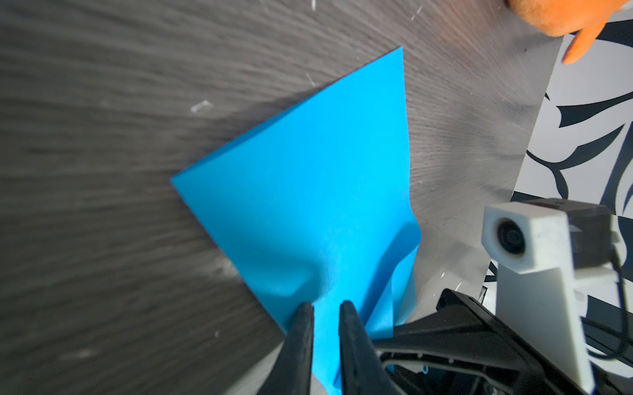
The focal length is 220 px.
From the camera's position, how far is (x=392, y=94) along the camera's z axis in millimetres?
98

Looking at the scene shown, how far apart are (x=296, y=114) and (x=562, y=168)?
0.66m

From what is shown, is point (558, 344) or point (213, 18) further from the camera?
point (558, 344)

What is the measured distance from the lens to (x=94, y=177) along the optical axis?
0.140 ft

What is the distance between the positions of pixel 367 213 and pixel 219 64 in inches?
3.13

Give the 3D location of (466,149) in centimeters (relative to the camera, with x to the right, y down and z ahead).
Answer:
(12.2, -3.2, 19.0)

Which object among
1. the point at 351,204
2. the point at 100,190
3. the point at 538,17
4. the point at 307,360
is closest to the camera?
the point at 100,190

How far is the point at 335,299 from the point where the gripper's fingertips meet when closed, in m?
0.01

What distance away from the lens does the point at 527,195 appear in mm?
516

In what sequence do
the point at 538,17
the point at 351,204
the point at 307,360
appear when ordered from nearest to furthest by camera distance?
the point at 307,360
the point at 351,204
the point at 538,17

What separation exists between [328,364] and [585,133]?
654mm

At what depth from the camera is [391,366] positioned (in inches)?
4.82

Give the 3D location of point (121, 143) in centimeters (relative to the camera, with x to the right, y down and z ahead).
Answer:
(-4.0, -0.9, 4.4)

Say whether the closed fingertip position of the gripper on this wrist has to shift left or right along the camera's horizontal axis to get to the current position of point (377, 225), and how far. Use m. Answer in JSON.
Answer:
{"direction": "right", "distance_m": 0.029}

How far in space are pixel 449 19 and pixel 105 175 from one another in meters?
0.15

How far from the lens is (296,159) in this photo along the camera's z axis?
0.235ft

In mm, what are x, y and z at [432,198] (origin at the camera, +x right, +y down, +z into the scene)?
(81, 6, 165)

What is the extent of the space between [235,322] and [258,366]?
2.7 cm

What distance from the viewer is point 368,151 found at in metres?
0.10

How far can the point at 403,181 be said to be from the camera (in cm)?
12.2

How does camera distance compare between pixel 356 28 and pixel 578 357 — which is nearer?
pixel 356 28

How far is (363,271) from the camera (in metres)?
0.11

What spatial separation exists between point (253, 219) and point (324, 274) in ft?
0.14

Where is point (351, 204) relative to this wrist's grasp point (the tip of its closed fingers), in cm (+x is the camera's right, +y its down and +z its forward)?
(1.3, -4.5, 0.1)

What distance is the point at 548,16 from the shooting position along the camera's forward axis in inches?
5.91

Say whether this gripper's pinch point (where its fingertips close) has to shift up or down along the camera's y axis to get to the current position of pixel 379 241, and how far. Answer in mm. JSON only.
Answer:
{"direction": "up", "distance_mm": 25}

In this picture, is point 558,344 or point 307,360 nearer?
point 307,360
